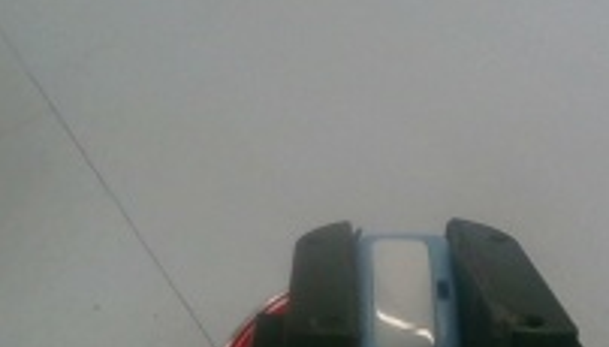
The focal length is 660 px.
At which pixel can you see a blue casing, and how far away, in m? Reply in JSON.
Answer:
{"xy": [402, 318], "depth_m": 0.086}

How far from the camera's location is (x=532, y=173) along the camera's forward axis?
191 millimetres

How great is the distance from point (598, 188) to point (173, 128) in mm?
132

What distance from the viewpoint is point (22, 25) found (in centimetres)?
26.3

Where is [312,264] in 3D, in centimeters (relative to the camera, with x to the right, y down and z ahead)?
(0.1, 1.2, 8.9)

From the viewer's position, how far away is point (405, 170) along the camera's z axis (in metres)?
0.196

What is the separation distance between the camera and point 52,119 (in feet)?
0.739

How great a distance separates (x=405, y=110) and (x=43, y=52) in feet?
0.443

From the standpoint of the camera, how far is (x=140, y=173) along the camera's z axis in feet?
0.675

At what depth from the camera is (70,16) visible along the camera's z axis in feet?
0.864

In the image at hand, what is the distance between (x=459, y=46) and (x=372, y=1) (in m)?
0.041

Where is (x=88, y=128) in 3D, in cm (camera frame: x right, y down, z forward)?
(-7.0, -1.4, 22.1)

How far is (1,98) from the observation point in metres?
0.235

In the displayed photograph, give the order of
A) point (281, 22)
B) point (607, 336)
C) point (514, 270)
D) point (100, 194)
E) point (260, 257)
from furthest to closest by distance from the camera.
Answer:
point (281, 22), point (100, 194), point (260, 257), point (607, 336), point (514, 270)

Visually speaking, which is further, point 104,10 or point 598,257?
point 104,10

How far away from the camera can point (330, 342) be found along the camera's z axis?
7.2 cm

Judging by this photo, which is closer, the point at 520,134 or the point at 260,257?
the point at 260,257
